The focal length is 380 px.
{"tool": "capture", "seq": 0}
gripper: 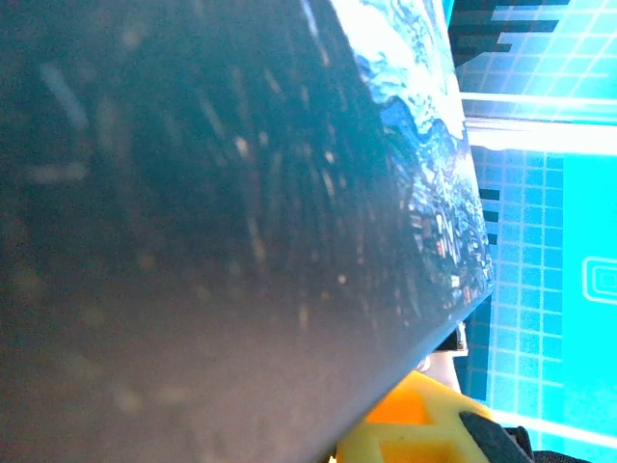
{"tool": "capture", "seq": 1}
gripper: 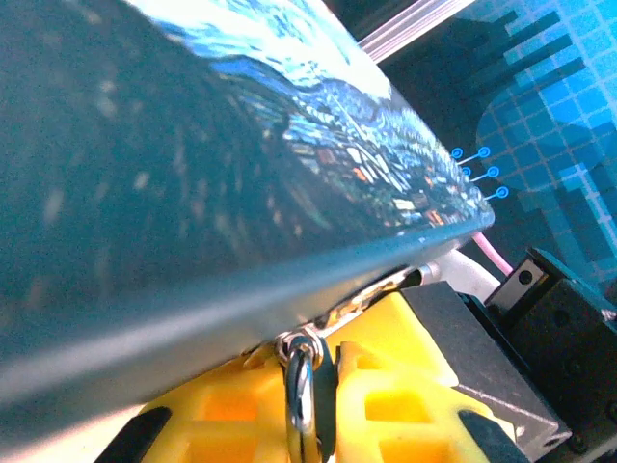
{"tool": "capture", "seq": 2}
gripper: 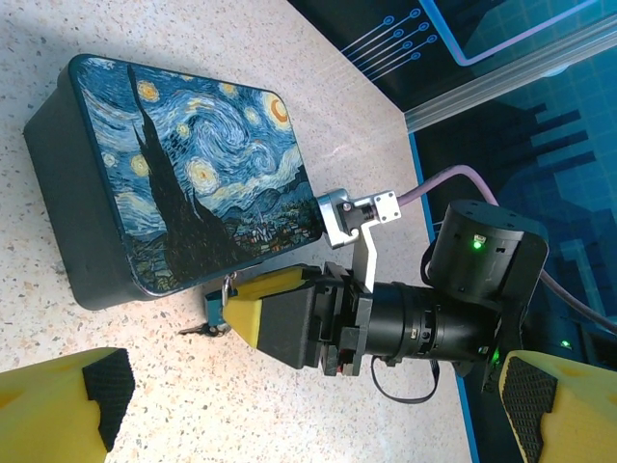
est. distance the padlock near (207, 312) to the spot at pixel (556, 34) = 789 mm
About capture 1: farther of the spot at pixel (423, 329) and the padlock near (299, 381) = The spot at pixel (423, 329)
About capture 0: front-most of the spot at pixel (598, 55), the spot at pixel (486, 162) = The spot at pixel (598, 55)
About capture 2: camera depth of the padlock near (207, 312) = 287 mm
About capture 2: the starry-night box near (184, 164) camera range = 218 mm
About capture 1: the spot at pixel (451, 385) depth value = 95 mm
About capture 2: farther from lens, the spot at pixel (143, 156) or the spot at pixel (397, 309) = The spot at pixel (397, 309)
